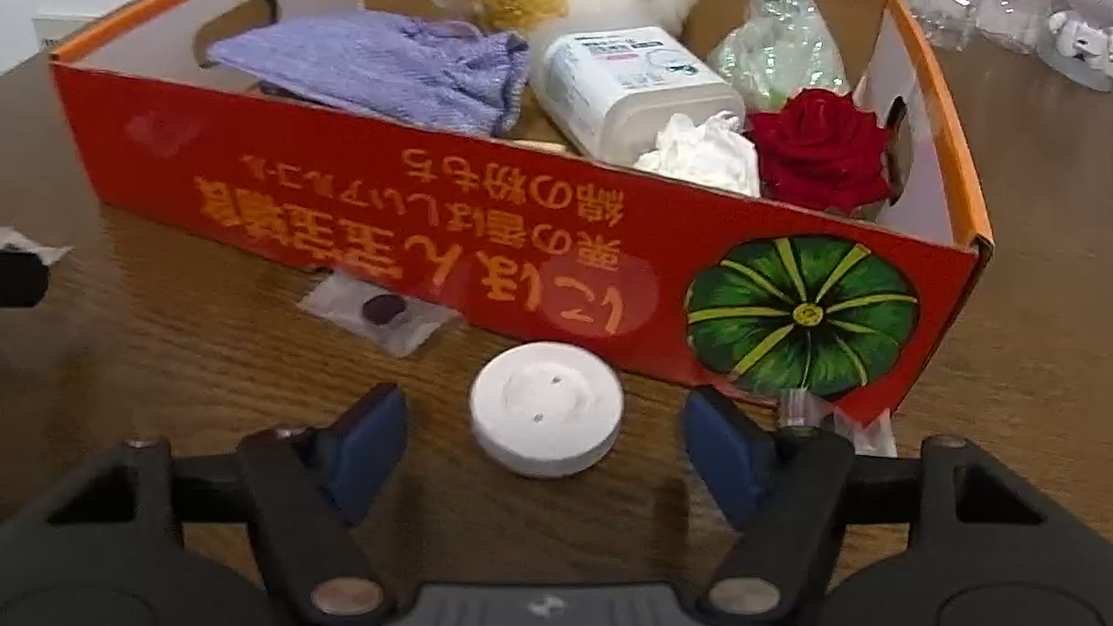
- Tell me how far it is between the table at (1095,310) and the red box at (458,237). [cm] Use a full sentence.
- From the table at (1095,310) to the red box at (458,237) it is 26.7 centimetres.
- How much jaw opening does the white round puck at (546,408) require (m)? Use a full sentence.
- From the image, the width of the white round puck at (546,408) is estimated at 0.041 metres.
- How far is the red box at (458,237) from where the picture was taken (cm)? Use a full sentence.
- The z-distance from the camera to the red box at (458,237) is 18.6 centimetres.
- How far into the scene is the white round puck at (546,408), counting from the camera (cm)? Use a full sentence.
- The range from the camera to the white round puck at (546,408) is 17.7 centimetres.
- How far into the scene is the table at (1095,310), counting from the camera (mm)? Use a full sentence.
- Along the camera's viewing axis, the table at (1095,310) is 223 millimetres out.
